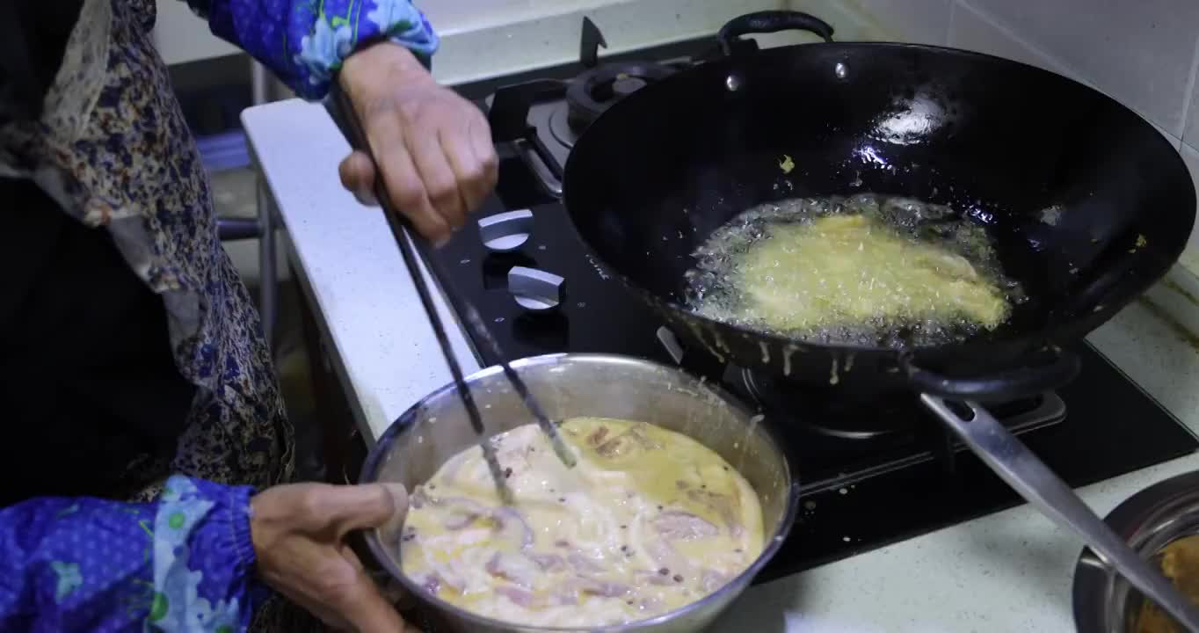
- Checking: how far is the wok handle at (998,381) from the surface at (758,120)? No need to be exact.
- approx. 44 centimeters
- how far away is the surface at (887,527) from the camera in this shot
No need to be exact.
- approx. 99 centimeters
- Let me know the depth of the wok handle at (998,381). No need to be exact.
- approx. 87 centimeters
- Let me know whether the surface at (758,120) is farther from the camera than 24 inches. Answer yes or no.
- yes
